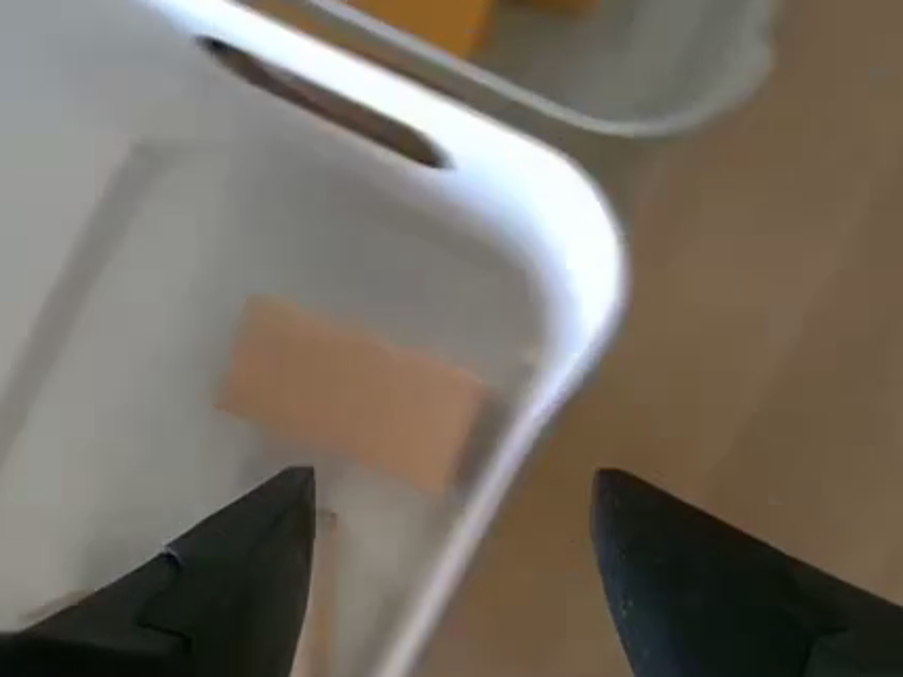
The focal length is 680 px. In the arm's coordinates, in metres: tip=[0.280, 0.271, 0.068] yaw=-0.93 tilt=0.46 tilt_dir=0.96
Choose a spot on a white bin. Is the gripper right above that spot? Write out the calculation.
White bin: pixel (579, 232)
Where the gripper would land: (484, 480)
Offset right in the image ≈ 0.019 m
Offset up in the image ≈ 0.046 m
Image right, in the arm's axes = (cos(yaw), sin(yaw)) = (cos(-0.93), sin(-0.93)) = (0.598, -0.802)
Image up, in the arm's axes = (-sin(yaw), cos(yaw)) = (0.802, 0.598)
Move = offset right × image right + offset up × image up = 0.019 × (0.598, -0.802) + 0.046 × (0.802, 0.598) = (0.048, 0.012) m
Goal = tip + move = (0.280, 0.271) + (0.048, 0.012) = (0.328, 0.283) m
Length of the move = √(0.048² + 0.012²) = 0.049 m
Lined up (within 0.02 m)? 0.049 ≥ 0.02, so no
